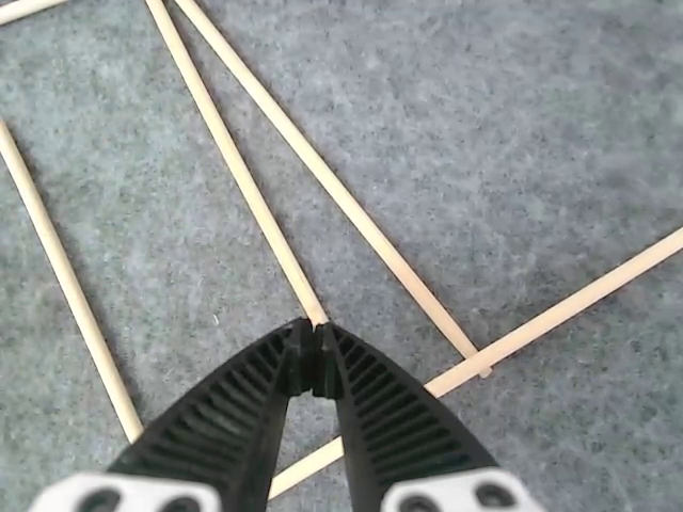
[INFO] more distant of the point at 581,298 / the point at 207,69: point at 207,69
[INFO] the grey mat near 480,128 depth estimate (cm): 16.9
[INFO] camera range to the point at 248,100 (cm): 17.9
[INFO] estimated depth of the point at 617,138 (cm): 16.4
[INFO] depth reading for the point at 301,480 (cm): 16.0
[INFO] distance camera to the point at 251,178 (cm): 17.2
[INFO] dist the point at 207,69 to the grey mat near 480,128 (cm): 10.4
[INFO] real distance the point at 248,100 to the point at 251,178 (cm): 3.1
